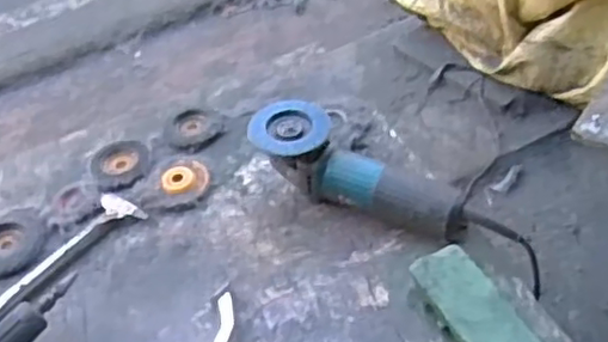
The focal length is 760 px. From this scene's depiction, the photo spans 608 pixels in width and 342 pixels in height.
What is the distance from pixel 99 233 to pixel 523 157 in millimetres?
845

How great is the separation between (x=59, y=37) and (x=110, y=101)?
28.7cm

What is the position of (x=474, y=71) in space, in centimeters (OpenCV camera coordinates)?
(34.9, -20.4, 155.9)

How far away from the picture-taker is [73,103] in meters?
1.972

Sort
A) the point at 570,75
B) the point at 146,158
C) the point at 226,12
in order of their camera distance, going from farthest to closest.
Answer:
1. the point at 226,12
2. the point at 570,75
3. the point at 146,158

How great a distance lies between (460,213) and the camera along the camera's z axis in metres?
0.837

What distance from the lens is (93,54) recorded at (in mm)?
2083

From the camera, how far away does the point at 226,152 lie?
1009mm

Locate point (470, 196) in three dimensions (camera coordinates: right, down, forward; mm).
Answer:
(303, 47, 1391)

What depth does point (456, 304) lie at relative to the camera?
77.5cm

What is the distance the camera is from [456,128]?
4.893 ft

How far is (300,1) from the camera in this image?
2134 mm

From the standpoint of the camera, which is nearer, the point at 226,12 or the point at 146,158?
the point at 146,158

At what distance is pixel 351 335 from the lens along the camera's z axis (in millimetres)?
811

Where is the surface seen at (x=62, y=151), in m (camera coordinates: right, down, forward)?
(-0.338, -0.028, 1.059)

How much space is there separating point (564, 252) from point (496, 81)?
1.323 ft

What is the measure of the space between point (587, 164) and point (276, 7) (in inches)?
40.62

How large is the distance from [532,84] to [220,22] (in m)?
0.972

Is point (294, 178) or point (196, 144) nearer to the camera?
point (294, 178)

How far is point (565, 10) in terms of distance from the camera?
1379 mm

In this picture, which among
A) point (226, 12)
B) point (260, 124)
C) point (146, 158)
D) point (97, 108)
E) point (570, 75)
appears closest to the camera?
point (260, 124)

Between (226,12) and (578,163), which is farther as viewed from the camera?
(226,12)

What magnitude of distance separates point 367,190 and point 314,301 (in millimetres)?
144
